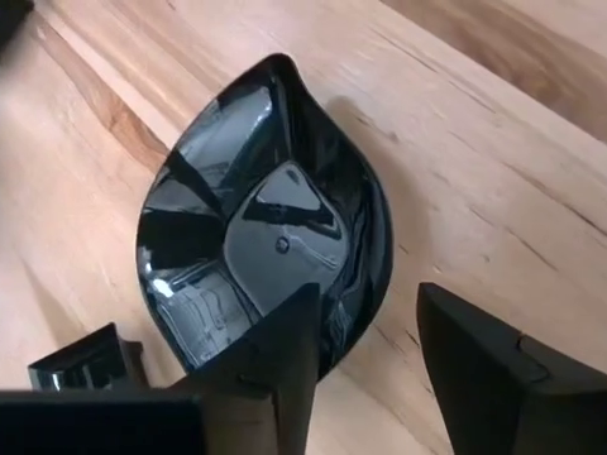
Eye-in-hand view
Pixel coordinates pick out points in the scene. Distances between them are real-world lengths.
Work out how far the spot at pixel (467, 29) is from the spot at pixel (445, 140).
Somewhere around 32 millimeters.
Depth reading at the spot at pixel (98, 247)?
The depth is 195 millimeters.
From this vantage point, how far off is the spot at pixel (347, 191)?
I'd say 112 millimeters.
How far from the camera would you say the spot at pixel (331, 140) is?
114 millimeters.
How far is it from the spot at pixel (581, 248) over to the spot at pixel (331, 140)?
71 millimeters
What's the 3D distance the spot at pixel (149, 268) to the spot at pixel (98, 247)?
About 71 millimeters.
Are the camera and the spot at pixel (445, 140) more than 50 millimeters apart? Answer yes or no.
yes
